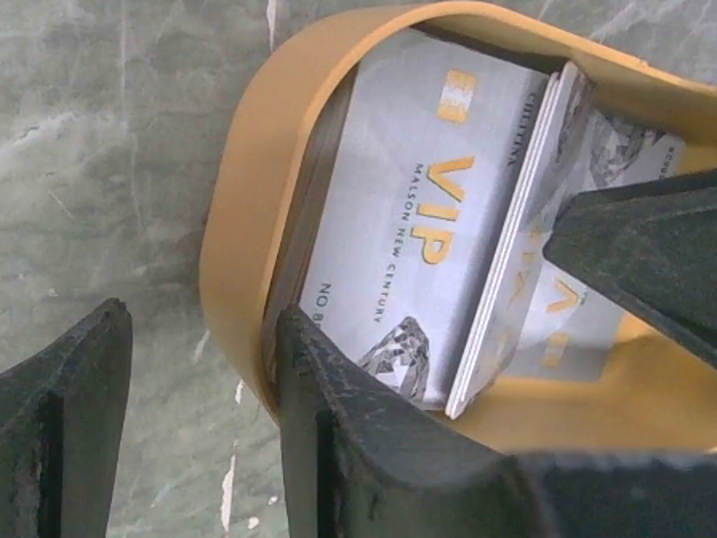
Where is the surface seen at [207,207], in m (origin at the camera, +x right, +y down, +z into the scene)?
(-0.037, -0.015, 0.166)

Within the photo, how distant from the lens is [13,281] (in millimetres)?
146

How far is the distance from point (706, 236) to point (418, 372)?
0.069 m

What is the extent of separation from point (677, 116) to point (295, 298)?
0.392 ft

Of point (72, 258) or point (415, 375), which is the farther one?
point (415, 375)

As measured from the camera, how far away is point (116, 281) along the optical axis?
159mm

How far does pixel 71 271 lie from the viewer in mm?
153

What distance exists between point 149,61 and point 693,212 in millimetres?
121

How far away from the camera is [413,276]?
168mm

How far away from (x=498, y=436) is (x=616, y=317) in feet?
0.205

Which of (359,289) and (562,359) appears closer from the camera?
(359,289)

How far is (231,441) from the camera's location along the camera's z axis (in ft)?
0.628

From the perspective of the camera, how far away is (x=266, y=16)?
160 millimetres

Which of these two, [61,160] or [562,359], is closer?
[61,160]

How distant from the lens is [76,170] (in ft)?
0.480

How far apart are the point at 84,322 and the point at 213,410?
0.236 ft

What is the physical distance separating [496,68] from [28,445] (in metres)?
0.127

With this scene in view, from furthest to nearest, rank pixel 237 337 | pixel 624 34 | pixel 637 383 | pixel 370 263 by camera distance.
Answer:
pixel 637 383 → pixel 624 34 → pixel 370 263 → pixel 237 337

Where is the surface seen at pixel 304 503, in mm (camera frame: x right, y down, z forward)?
(-8, 32, 95)

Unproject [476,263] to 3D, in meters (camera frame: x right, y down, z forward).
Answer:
(0.027, -0.002, 0.176)

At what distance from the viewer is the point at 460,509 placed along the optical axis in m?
0.044

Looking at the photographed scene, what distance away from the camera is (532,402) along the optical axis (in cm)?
23.3

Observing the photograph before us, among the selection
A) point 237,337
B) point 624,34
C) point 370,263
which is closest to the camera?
point 237,337
